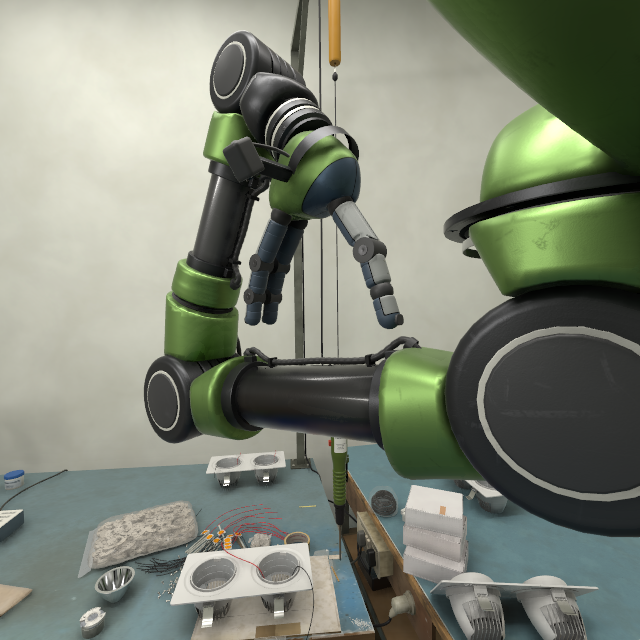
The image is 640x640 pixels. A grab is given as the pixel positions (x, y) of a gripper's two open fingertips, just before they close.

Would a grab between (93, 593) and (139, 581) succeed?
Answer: Yes

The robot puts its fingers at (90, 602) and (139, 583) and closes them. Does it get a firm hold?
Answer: Yes

